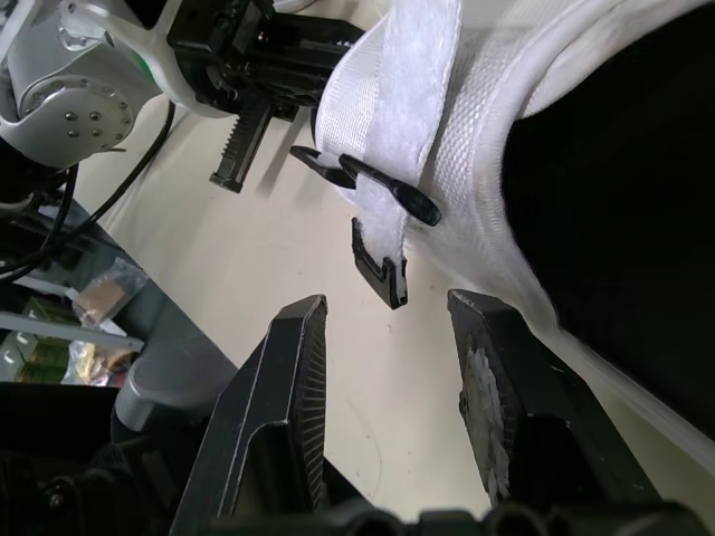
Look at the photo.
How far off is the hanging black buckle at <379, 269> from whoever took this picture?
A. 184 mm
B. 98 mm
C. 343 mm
B.
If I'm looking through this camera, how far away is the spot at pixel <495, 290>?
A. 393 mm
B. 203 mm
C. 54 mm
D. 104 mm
D.
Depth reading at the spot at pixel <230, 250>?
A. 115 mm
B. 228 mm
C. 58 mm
B.
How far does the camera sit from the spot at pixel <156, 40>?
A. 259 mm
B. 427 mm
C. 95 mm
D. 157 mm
D.
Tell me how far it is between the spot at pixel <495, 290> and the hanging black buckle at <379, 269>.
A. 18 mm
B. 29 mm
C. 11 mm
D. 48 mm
B.
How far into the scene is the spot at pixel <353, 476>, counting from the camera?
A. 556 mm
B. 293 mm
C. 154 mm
C.
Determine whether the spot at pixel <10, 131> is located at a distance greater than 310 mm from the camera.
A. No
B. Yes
A.
